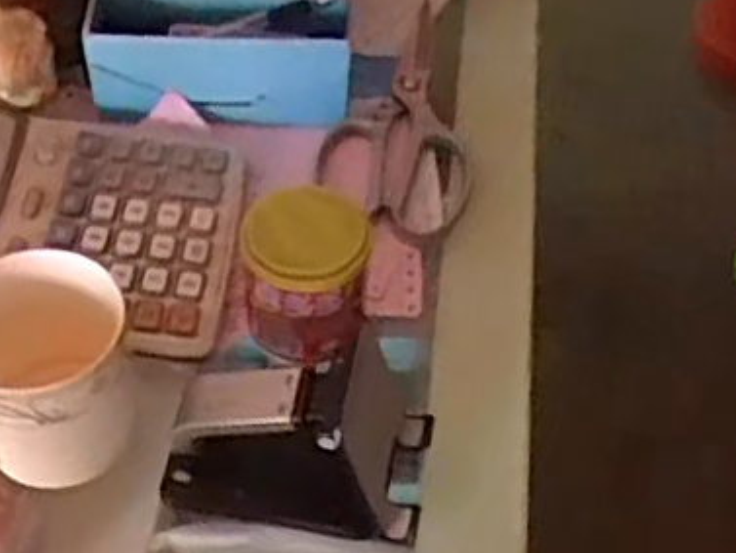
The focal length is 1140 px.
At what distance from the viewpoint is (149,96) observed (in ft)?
2.20

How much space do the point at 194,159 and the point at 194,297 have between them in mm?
97

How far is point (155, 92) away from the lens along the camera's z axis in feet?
2.20

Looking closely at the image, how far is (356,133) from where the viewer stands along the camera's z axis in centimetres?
69.0

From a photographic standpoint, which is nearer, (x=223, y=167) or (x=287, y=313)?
(x=287, y=313)

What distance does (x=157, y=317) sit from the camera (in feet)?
1.94

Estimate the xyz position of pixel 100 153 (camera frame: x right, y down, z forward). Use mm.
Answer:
(-153, -70, 643)

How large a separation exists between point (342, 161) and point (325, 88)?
55mm

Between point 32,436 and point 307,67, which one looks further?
point 307,67

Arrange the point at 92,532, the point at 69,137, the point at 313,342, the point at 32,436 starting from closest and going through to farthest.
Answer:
the point at 32,436
the point at 313,342
the point at 69,137
the point at 92,532

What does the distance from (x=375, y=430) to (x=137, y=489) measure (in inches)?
8.57

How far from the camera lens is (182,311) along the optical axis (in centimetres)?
59.8

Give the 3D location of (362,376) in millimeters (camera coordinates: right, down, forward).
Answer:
(-3, 49, 572)

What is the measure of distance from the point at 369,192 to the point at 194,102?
123 millimetres

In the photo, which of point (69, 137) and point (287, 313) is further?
point (69, 137)

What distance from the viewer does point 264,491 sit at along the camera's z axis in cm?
53.1

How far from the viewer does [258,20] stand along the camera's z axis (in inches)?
26.74

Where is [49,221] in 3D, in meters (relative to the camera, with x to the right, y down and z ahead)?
(-0.175, -0.030, 0.617)

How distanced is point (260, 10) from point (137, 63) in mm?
82

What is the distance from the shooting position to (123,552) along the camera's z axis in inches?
28.68

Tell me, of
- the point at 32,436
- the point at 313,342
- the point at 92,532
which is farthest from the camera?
the point at 92,532

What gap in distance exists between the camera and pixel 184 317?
59.7cm

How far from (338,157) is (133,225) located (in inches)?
5.70
